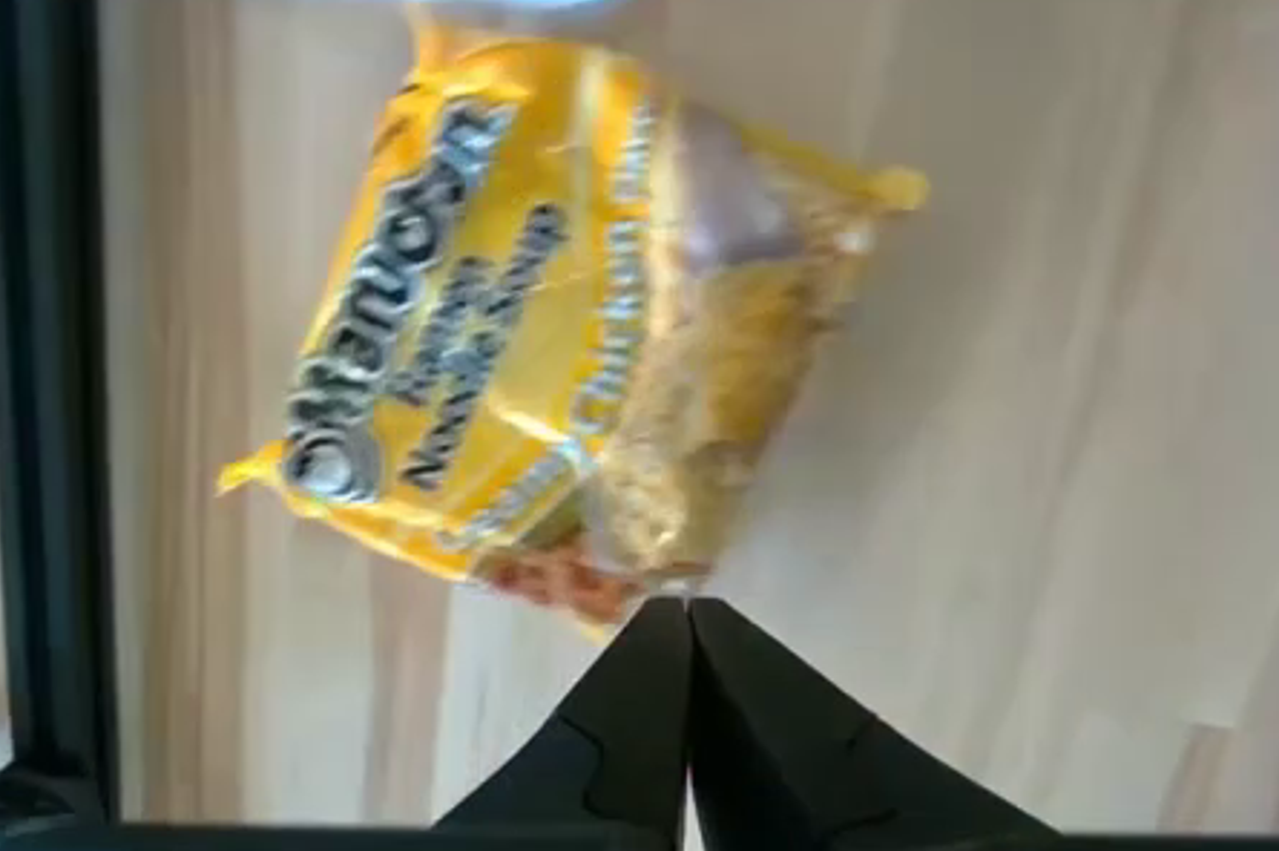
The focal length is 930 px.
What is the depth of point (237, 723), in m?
0.27
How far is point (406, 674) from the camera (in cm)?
26.2
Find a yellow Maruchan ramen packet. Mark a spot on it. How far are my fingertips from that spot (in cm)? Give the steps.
Where the fingertips would meet: at (696, 645), depth ≈ 11.0 cm
Yellow Maruchan ramen packet: at (607, 245), depth ≈ 19.4 cm
Ahead = object depth - fingertip depth = 19.4 - 11.0 = 8.4 cm
Right of the fingertips ≈ -1.0 cm
Down from the fingertips ≈ -6.8 cm
Total distance = √(ahead² + right² + down²) = √(8.4² + (-1.0)² + (-6.8)²) = 10.9 cm
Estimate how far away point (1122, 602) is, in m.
0.24
